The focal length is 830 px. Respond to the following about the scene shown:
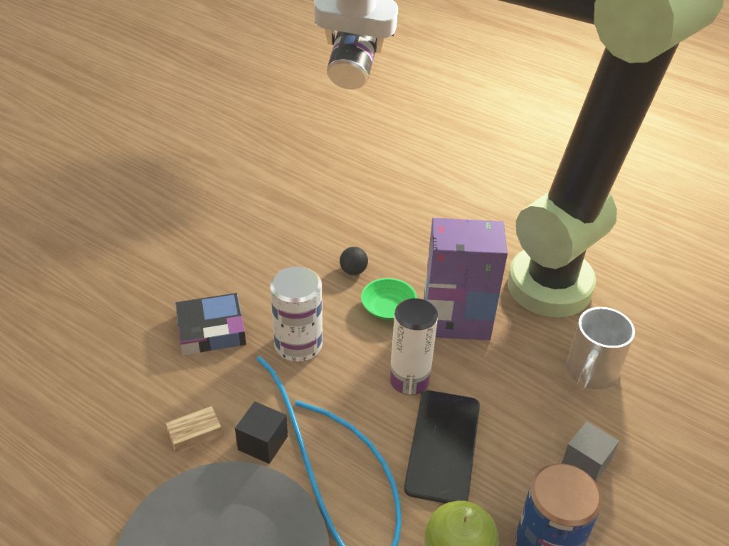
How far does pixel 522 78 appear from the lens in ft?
5.497

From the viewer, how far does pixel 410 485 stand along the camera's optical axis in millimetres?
980

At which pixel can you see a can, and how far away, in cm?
(297, 313), 105.3 cm

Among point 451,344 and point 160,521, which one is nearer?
point 160,521

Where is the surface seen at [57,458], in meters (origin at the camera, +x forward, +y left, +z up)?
(1.002, 0.371, -0.225)

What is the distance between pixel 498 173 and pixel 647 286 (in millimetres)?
335

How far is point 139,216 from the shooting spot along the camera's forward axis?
133.3 centimetres

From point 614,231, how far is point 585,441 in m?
0.462

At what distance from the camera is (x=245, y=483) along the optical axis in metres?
0.972

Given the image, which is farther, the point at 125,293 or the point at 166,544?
the point at 125,293

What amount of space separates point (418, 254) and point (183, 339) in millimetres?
390

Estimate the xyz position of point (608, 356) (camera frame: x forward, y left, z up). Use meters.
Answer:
(1.056, -0.310, -0.106)

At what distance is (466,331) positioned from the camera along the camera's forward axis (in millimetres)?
1149

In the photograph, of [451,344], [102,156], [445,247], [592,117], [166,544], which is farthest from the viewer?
[102,156]

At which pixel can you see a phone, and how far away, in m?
(443, 448), 1.018 m

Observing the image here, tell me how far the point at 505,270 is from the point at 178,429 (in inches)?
21.43

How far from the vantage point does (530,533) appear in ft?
2.905

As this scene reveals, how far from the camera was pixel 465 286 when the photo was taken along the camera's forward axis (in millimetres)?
1088

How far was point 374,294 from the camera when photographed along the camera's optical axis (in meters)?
1.207
